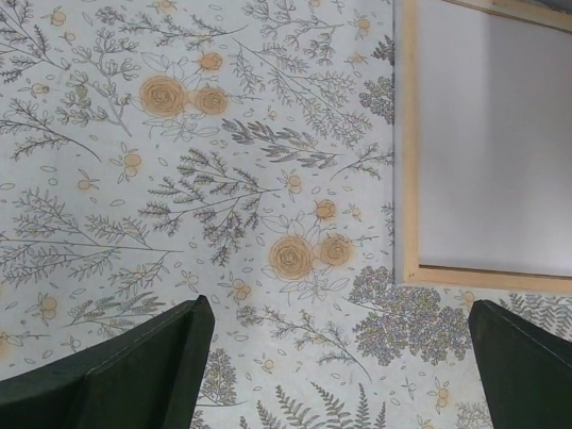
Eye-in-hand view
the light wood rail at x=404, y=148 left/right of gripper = right
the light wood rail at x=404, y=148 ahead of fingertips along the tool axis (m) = 0.288
